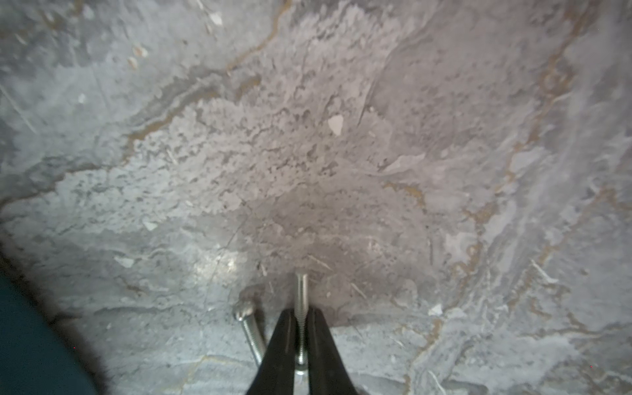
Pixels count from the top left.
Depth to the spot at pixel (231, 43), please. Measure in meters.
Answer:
About 0.07 m from the camera.
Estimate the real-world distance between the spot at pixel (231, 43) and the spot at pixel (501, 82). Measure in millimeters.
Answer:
The distance is about 88 mm.
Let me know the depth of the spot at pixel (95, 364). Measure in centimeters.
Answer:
Its depth is about 10 cm.
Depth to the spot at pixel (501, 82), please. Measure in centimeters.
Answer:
Approximately 7 cm.
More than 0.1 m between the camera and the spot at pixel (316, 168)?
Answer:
No
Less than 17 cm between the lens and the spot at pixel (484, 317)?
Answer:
Yes
